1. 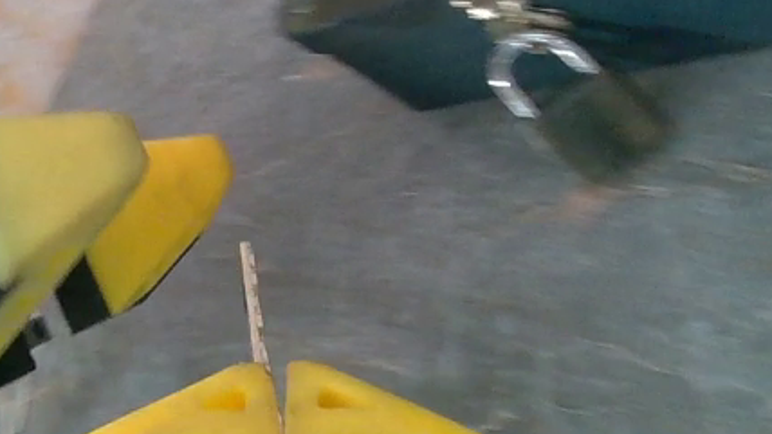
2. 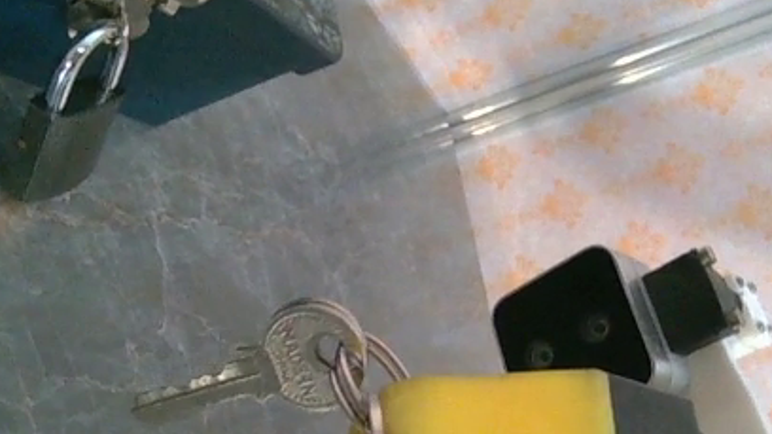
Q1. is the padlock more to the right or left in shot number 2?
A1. left

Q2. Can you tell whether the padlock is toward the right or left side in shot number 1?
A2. right

